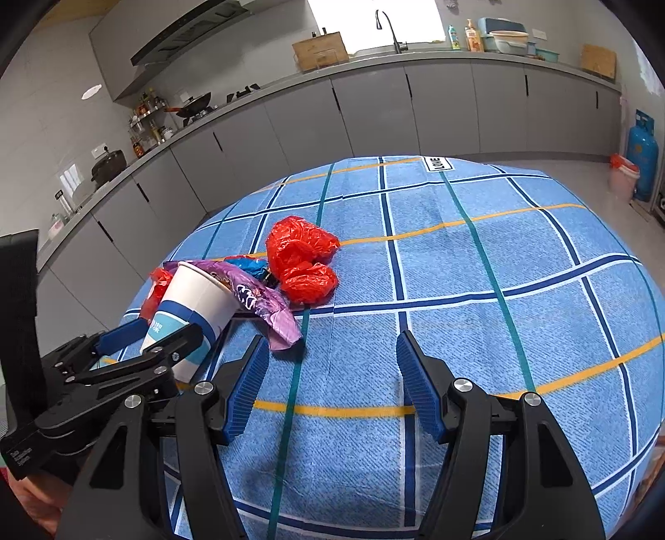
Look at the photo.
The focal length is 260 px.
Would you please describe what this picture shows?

A black two-fingered gripper reaches over a table with a blue checked cloth, where a paper cup and some crumpled wrappers lie, with grey kitchen cabinets behind.

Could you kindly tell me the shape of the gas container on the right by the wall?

It is a cylinder with a rounded top.

The point located at (x=478, y=270) and the spot at (x=148, y=162): distance (mm)? Format: JSON

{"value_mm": 1882}

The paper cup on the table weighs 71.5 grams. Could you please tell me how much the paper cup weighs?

The paper cup weighs 71.5 grams.

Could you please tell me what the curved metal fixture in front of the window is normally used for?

Supplying water for washing

Estimate how far from the lens the blue checked cloth located at (x=457, y=353) is. In mm, please. Format: JSON

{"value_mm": 144}

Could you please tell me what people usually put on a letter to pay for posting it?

A postage stamp

